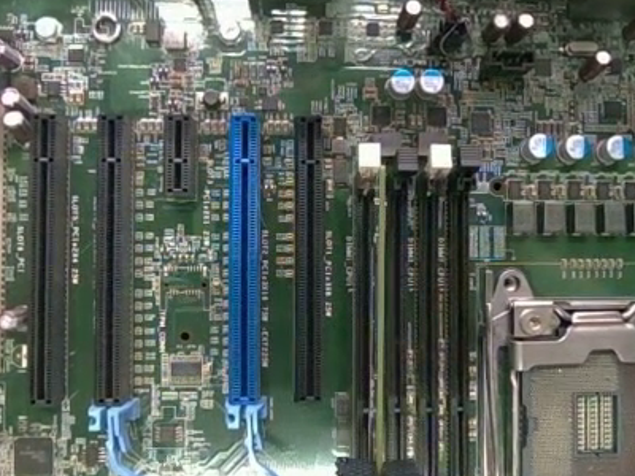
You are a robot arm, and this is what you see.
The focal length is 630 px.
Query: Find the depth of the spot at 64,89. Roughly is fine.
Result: 207 millimeters
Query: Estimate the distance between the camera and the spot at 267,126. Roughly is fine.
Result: 208 millimeters
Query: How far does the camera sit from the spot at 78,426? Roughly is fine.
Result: 202 millimeters
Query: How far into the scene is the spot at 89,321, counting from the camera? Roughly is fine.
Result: 204 millimeters
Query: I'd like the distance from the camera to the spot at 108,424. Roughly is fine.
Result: 189 millimeters
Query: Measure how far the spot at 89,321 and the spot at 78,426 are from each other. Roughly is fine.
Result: 34 millimeters
